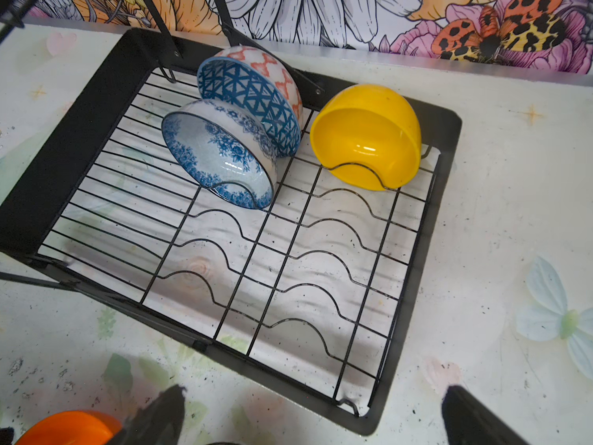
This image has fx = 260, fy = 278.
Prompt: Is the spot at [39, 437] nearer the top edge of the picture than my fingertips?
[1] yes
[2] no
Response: 2

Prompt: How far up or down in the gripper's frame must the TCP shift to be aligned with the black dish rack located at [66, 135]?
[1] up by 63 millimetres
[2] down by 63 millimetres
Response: 1

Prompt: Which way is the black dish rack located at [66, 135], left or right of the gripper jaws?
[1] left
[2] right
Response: 1

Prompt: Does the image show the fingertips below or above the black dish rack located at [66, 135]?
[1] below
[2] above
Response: 1

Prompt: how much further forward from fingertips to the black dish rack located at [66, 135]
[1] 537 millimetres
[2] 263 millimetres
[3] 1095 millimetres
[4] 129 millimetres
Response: 2

